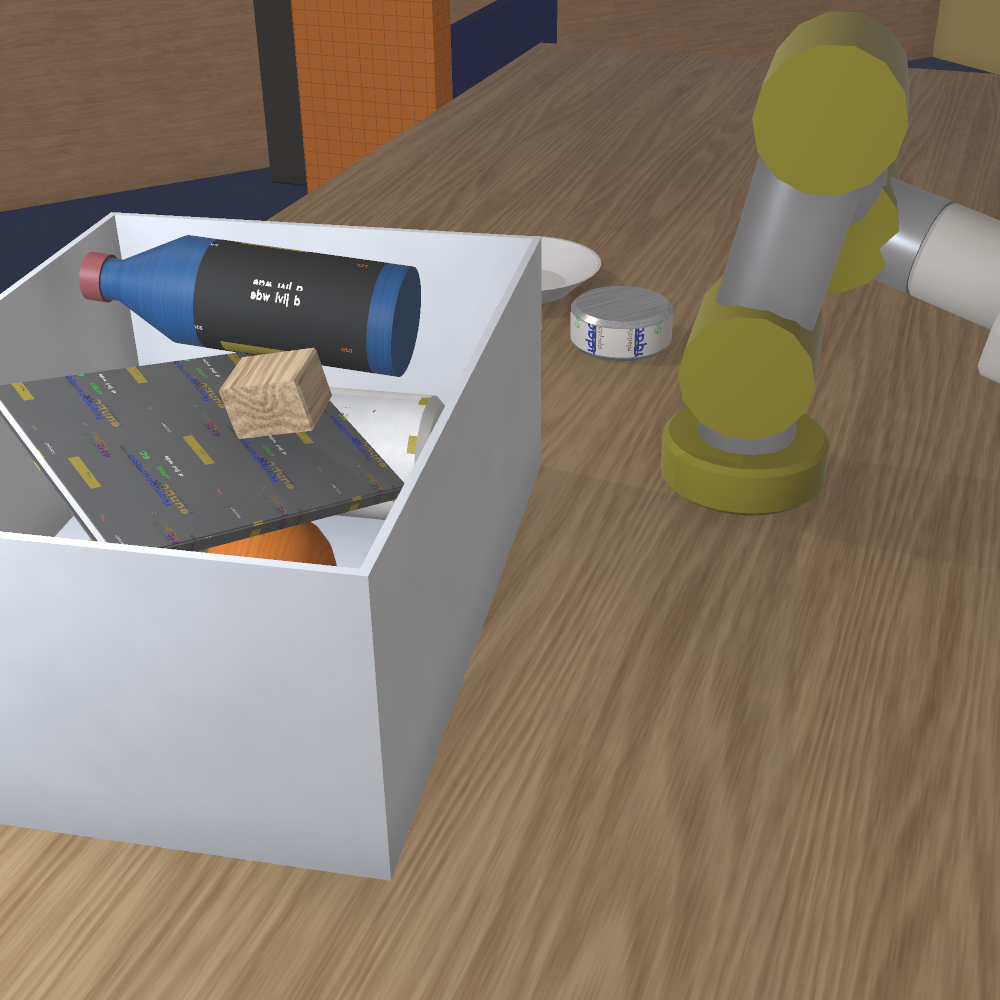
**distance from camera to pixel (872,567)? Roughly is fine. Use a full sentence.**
The distance between the camera and pixel (872,567) comes out to 85 centimetres.

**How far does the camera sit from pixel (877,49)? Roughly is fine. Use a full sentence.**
Pixel (877,49) is at a depth of 76 centimetres.

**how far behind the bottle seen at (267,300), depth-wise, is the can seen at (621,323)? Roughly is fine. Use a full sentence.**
Along the optical axis, the can seen at (621,323) is offset behind the bottle seen at (267,300) by 30 centimetres.

